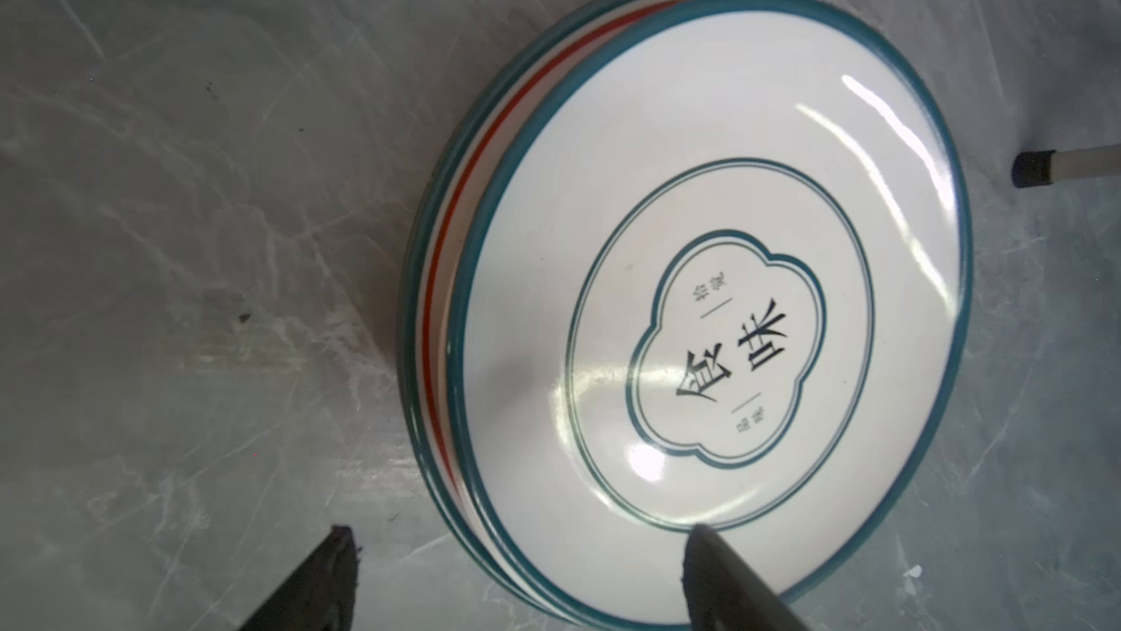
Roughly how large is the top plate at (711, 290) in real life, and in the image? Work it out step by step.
Real span ~ 17.5 cm
Edge pixels: (600, 626), (815, 3)
Span in pixels = sqrt((815 - 600)**2 + (626 - 3)**2) = 659 px
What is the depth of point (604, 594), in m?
0.133
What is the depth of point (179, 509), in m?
0.134
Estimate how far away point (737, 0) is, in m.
0.111
